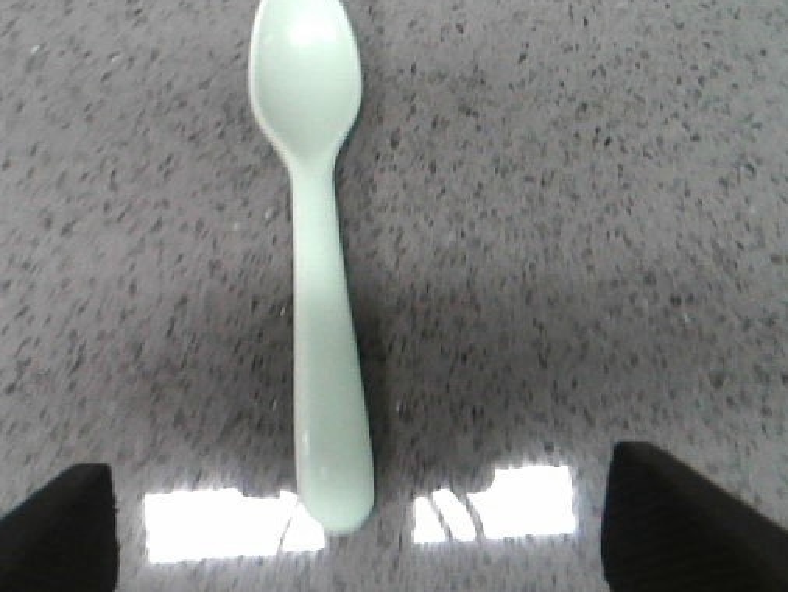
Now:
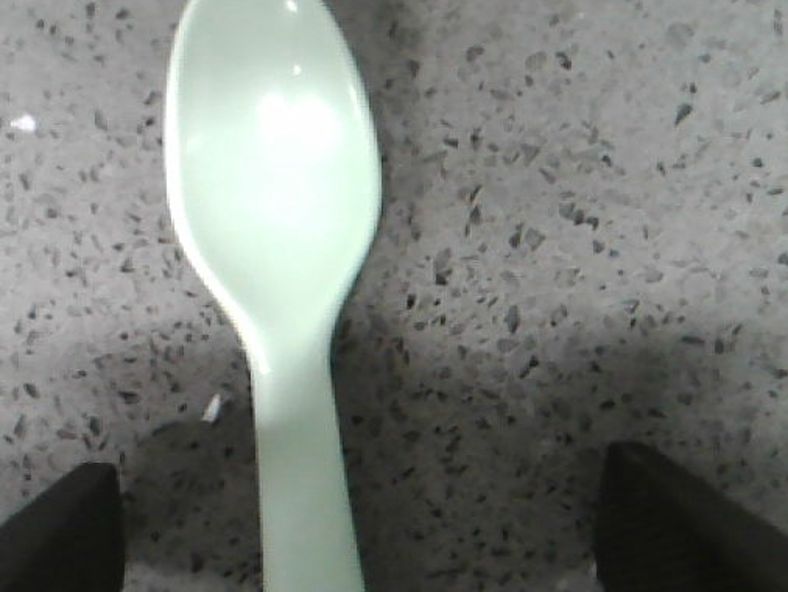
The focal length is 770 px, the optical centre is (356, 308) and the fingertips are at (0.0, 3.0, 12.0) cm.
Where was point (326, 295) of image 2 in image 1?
[333, 138]
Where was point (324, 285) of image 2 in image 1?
[331, 134]
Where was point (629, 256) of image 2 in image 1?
[495, 133]
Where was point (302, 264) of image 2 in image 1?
[320, 121]
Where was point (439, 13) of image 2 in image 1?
[395, 2]
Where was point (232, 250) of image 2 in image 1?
[281, 112]
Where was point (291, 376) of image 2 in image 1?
[313, 182]
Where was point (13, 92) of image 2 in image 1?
[164, 39]
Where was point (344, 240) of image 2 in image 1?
[342, 106]
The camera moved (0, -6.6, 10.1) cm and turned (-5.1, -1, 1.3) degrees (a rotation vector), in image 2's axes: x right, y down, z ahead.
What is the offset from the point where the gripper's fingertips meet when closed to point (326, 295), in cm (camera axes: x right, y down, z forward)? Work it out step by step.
Same point in image 1: (333, 138)
Lens distortion: small
Corrected for the turn = (333, 138) rotated by (5.1, 1, -1.3) degrees = (341, 65)
Disparity in y = 65 - 295 = -230 px
Pixels from centre = 65 - 308 = -243 px
Depth = (focal length × move down - pixels from centre × move ahead) / disparity = (770 × (-6.6) - (-243) × 10.1) / (-230) = (-5082 - (-2454.3)) / (-230) = -2627.7 / (-230) = 11.4 cm
Right of the camera = (x - centre x) × depth / focal length = (326 - 356) × 11.4 / 770 = -0.4 cm
Down from the camera = (y - centre y) × depth / focal length = (295 - 308) × 11.4 / 770 = -0.2 cm
Offset = (right, down, depth) - fingertips = (-0.4, -0.2, 11.4) - (0.0, 3.0, 12.0) = (-0.4, -3.2, -0.6) cm
Is that point where the fingertips would close? no
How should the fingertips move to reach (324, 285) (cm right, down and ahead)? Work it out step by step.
Same point in image 1: (331, 134)
Lens distortion: small
Corrected for the turn = (331, 134) rotated by (5.1, 1, -1.3) degrees = (339, 61)
Disparity in y = 61 - 285 = -224 px
Pixels from centre = 61 - 308 = -247 px
Depth = (focal length × move down - pixels from centre × move ahead) / disparity = (770 × (-6.6) - (-247) × 10.1) / (-224) = (-5082 - (-2494.7)) / (-224) = -2587.3 / (-224) = 11.6 cm
Right of the camera = (x - centre x) × depth / focal length = (324 - 356) × 11.6 / 770 = -0.5 cm
Down from the camera = (y - centre y) × depth / focal length = (285 - 308) × 11.6 / 770 = -0.3 cm
Offset = (right, down, depth) - fingertips = (-0.5, -0.3, 11.6) - (0.0, 3.0, 12.0) = (-0.5, -3.3, -0.4) cm
Is that point where the fingertips would close? no
